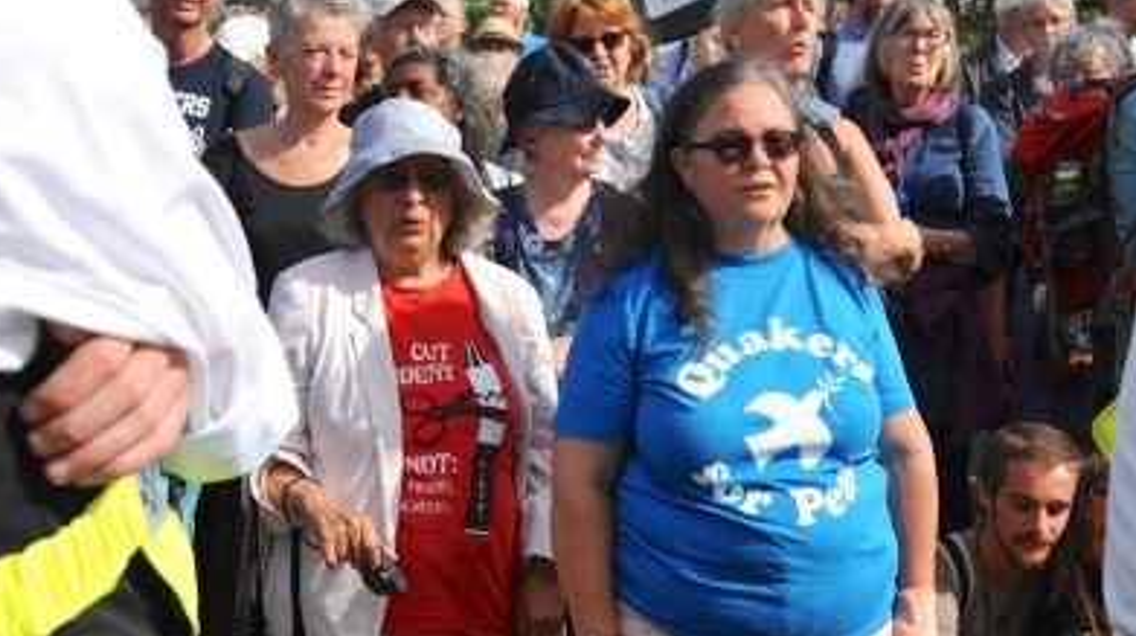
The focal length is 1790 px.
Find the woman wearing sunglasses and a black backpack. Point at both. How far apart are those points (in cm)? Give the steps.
Woman wearing sunglasses: pixel (434, 512), depth ~ 266.7 cm
Black backpack: pixel (1070, 219), depth ~ 373.8 cm
Gap across the image ~ 131.9 cm
Depth gap = 373.8 - 266.7 = 107.1 cm
Straight-line distance = sqrt(gap across the image**2 + depth gap**2) = sqrt(131.9**2 + 107.1**2) = 169.9 cm
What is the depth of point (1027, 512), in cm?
301.9
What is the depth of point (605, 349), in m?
2.411
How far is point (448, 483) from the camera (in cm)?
267.1
